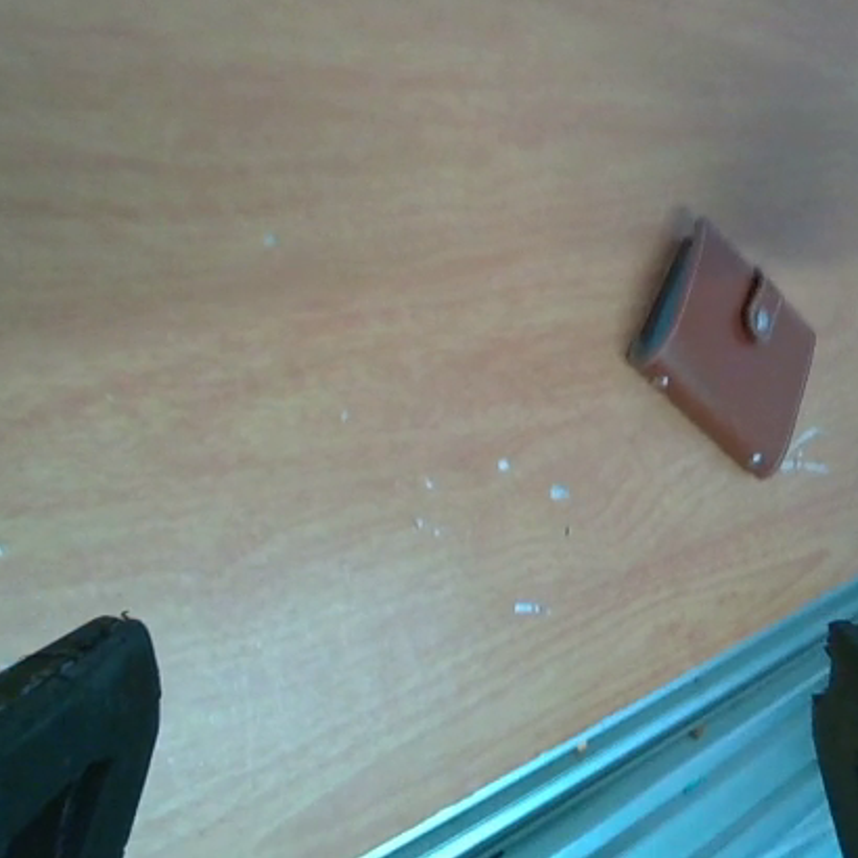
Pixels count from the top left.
Prompt: Which way is the brown card holder at (725, 348) from the fingertips, left or right, and how far?
Response: 10.4 cm to the right

Prompt: Is the gripper going to be short of the brown card holder at (725, 348) even after moving 40 cm in the direction it points? True or false?
Response: false

